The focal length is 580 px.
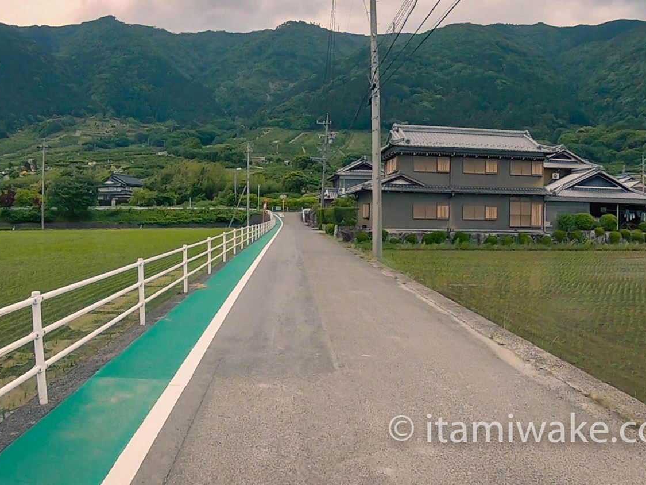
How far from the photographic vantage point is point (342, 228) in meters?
30.8

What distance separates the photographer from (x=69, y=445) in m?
3.64

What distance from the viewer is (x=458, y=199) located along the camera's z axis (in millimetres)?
30094

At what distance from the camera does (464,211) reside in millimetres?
30115

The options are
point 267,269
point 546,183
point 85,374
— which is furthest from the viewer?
point 546,183

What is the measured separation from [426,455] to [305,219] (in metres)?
55.8

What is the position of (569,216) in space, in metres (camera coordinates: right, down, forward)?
(13.18, -1.40, 31.45)

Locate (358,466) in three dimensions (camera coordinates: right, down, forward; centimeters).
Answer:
(20, 129, 336)

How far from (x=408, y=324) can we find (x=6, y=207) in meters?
61.4

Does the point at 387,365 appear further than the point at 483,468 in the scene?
Yes

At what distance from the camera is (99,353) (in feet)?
19.7

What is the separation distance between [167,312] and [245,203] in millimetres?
60086

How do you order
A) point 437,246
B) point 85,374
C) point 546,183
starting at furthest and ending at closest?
point 546,183
point 437,246
point 85,374

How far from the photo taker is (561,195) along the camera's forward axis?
32796 mm

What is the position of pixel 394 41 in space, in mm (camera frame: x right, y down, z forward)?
(1849, -5222, 15195)

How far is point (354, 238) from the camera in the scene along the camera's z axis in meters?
27.9

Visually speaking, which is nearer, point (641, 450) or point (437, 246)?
point (641, 450)

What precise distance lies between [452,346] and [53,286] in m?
9.30

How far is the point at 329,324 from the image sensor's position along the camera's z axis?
25.2 ft

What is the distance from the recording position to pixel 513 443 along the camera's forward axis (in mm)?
3773

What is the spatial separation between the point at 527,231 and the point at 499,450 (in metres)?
29.1

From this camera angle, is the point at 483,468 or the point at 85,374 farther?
the point at 85,374

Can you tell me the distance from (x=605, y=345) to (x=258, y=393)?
16.0ft
